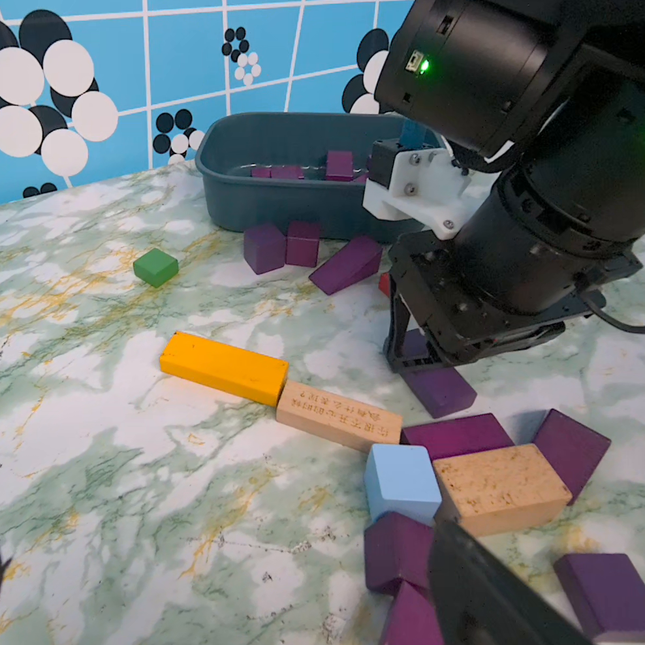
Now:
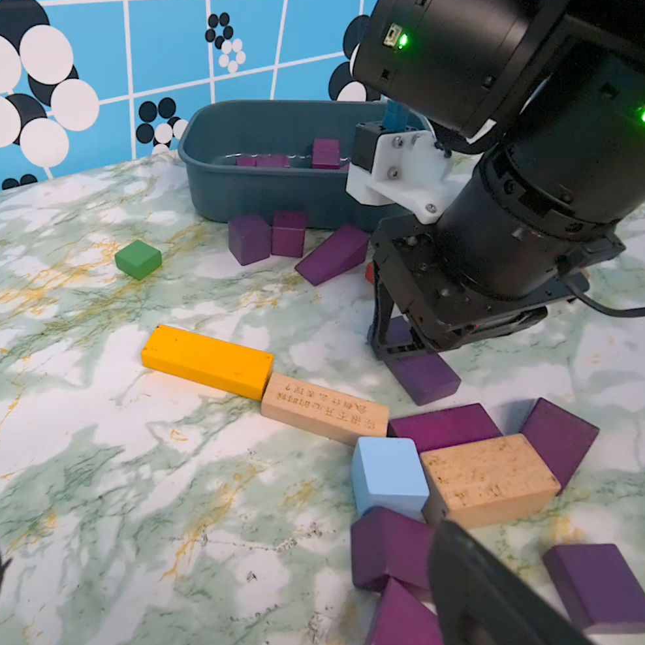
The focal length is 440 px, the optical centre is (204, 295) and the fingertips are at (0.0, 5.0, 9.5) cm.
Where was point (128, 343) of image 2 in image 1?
[146, 348]
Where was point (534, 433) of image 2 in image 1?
[546, 443]
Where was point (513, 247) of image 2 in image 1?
[530, 263]
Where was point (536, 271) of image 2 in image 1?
[554, 287]
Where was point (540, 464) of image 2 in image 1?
[552, 474]
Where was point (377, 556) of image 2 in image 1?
[390, 560]
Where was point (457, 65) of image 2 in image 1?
[477, 90]
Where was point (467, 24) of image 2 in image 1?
[488, 52]
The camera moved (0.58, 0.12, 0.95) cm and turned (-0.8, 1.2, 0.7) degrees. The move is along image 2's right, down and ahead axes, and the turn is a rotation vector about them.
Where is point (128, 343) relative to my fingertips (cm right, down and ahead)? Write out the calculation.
Match in image 1: (146, 348)
Lens distortion: small
Corrected for the turn = (146, 348) rotated by (0.8, -1.2, -0.7) degrees = (137, 343)
Shift in x = 137 - 128 = 9 px, too small to triangulate
Estimated depth ≈ 34.2 cm
Right of the camera ≈ -5.9 cm
Down from the camera ≈ 3.5 cm
Offset = (right, down, depth) - fingertips = (-5.9, 3.5, 34.2) - (0.0, 5.0, 9.5) = (-5.9, -1.5, 24.7) cm
Between the fingers? no
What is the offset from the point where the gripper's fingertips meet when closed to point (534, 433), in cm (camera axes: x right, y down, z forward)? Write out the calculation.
Match in image 1: (546, 443)
Lens distortion: small
Corrected for the turn = (546, 443) rotated by (0.8, -1.2, -0.7) degrees = (532, 430)
Shift in y = 430 - 433 = -3 px, too small to triangulate
Estimated depth ≈ 25.4 cm
Right of the camera ≈ 19.0 cm
Down from the camera ≈ 7.5 cm
Offset = (right, down, depth) - fingertips = (19.0, 7.5, 25.4) - (0.0, 5.0, 9.5) = (19.0, 2.5, 15.9) cm
Between the fingers? no
